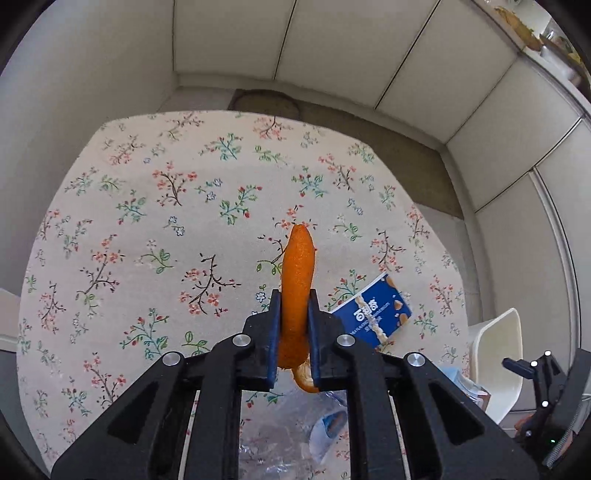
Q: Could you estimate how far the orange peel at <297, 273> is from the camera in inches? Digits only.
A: 4.2
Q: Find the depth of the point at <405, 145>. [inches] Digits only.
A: 32.8
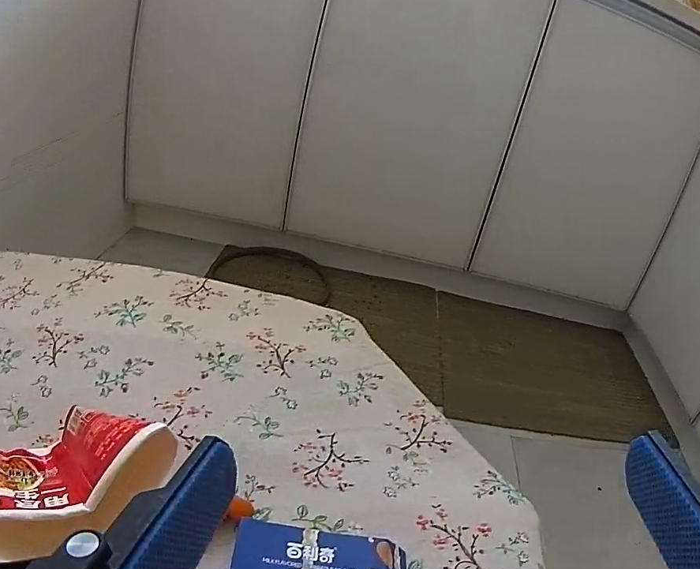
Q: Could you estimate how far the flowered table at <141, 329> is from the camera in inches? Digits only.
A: 15.8
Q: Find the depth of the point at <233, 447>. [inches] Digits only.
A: 12.8
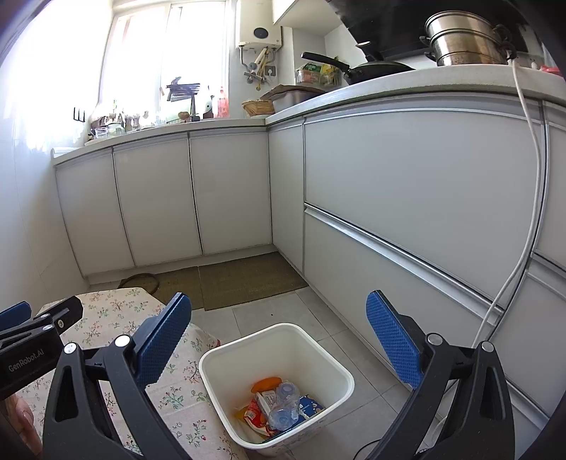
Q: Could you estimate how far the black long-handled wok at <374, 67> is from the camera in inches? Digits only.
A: 20.8
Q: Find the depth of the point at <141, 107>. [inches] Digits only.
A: 46.9
